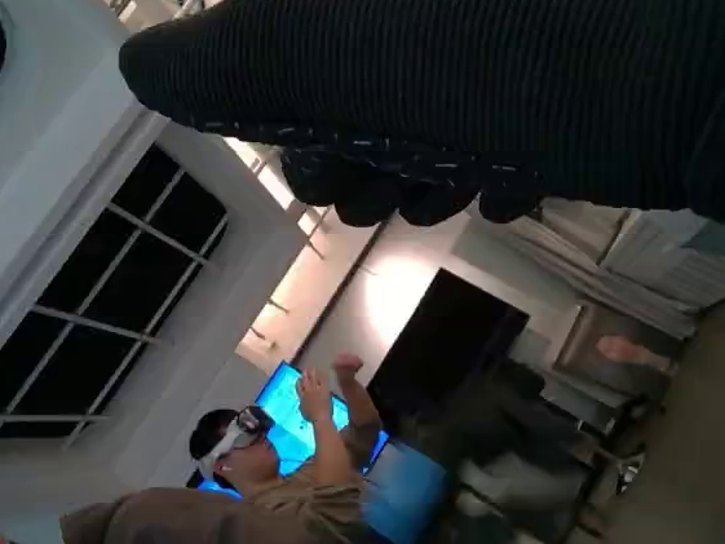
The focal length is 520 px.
Camera distance of the point at (262, 63) in mm? No need to be exact. Digits only.
=> 79
Work out how far the point at (287, 129) is from the camera's viewpoint. Give it in mm. No need to be exact. Digits only.
=> 84
What's the depth to the point at (441, 45) in mm? No need to be exact. Digits only.
=> 71
Kindly provide the distance between the point at (243, 14) and the point at (498, 31). Give it in mm. No need to be exact. Digits only.
=> 39
Let me know the depth of the point at (243, 14). Give it in mm. No need to be exact. Digits only.
=> 81
What's the camera's distance to the point at (498, 31) in mm? No need to be exact. Digits only.
=> 69
